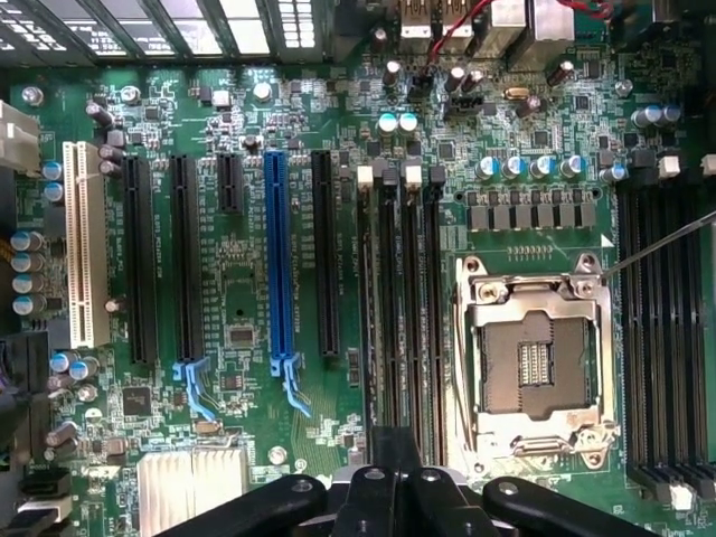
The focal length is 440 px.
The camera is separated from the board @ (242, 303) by 199 millimetres.
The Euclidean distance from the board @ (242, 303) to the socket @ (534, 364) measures 137 millimetres.
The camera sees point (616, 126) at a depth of 208 millimetres.
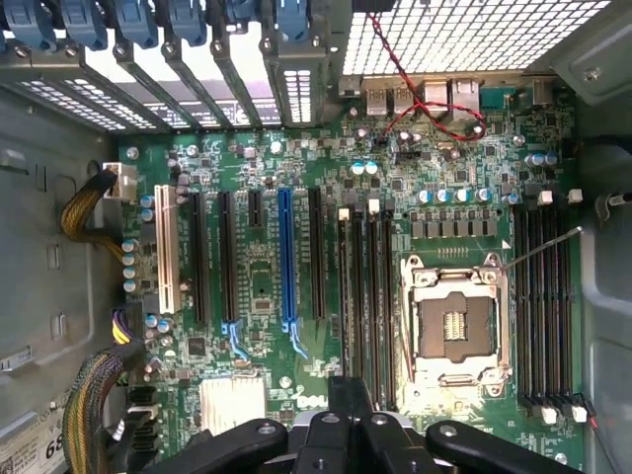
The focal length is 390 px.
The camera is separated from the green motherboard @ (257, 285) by 273 millimetres.
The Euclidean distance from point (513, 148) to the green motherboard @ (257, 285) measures 205 millimetres.
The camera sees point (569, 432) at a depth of 275 millimetres.
